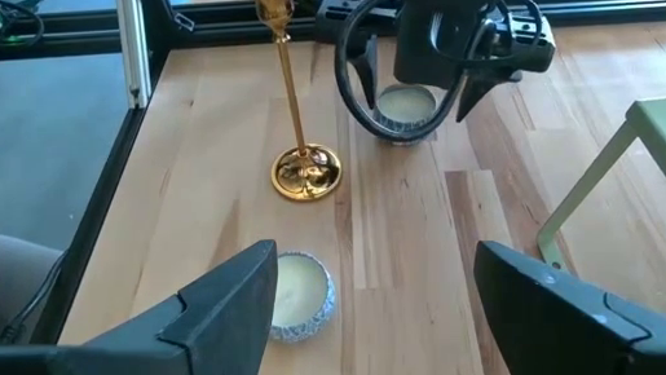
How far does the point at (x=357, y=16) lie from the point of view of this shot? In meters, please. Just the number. 0.288
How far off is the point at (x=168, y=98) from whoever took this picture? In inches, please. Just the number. 19.0
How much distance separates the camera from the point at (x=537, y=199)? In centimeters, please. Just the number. 36.3
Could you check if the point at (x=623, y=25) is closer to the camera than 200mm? no
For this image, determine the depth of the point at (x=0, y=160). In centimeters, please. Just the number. 156.0
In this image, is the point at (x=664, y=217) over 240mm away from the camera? yes
